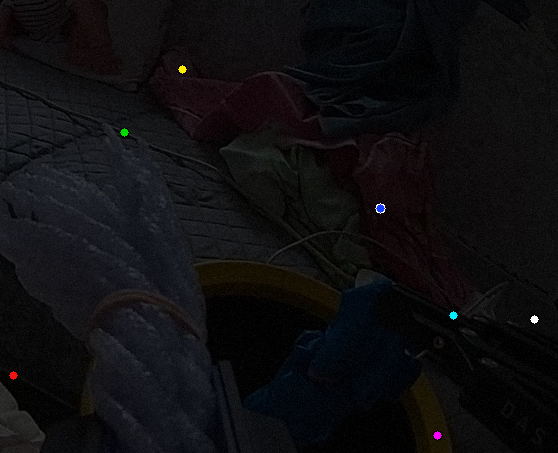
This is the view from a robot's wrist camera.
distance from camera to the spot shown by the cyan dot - 20.8 cm
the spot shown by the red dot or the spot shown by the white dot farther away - the spot shown by the white dot
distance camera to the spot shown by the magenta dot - 33.7 cm
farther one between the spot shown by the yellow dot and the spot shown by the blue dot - the spot shown by the yellow dot
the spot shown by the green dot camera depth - 69.2 cm
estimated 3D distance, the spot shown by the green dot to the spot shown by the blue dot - 39.4 cm
